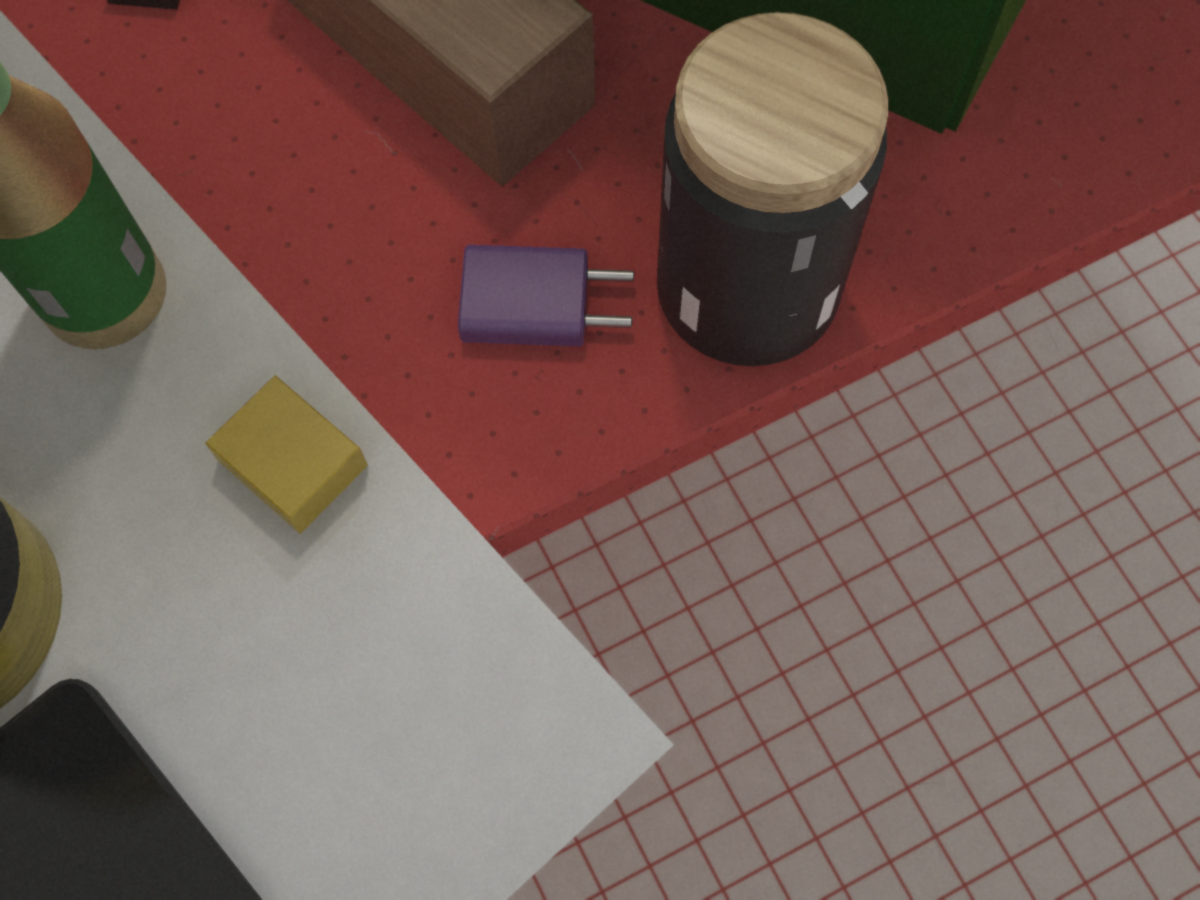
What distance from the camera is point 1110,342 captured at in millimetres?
1311

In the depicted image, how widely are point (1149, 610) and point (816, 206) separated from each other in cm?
89.5

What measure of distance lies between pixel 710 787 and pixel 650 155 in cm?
71.1

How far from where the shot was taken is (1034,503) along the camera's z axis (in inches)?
49.57

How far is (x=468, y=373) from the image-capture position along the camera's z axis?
553 millimetres

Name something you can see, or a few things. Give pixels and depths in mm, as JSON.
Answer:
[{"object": "block", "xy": [287, 454], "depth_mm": 521}, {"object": "charger", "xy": [530, 295], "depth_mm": 547}]

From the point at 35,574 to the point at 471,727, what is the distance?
0.510 feet

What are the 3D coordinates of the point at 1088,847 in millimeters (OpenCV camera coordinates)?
(381, 310, 1160)

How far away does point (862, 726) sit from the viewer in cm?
119.5

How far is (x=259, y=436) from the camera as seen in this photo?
524 mm

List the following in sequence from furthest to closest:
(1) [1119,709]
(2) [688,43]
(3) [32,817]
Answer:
1. (1) [1119,709]
2. (2) [688,43]
3. (3) [32,817]

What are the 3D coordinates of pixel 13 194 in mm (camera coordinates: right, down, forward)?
(-181, -79, 460)

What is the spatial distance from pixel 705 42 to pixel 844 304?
142 mm

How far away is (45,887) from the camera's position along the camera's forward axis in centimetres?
48.1

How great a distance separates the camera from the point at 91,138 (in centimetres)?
59.0

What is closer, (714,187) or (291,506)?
(714,187)

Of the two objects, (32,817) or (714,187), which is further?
(32,817)

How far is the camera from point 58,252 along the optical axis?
1.612ft
